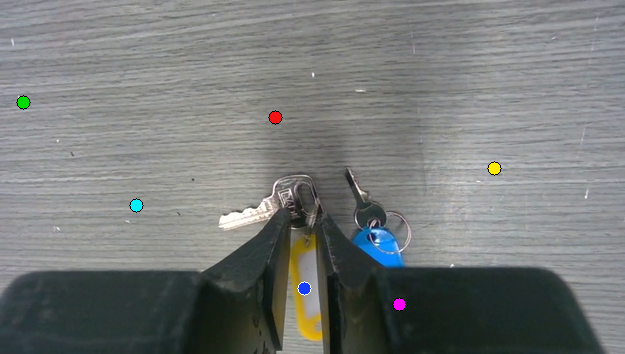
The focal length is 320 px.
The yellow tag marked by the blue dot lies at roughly 16 centimetres from the camera.
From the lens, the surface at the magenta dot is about 3 centimetres away.
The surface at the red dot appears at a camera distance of 15 centimetres.
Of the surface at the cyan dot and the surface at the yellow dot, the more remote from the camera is the surface at the cyan dot.
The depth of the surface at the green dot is 16 centimetres.
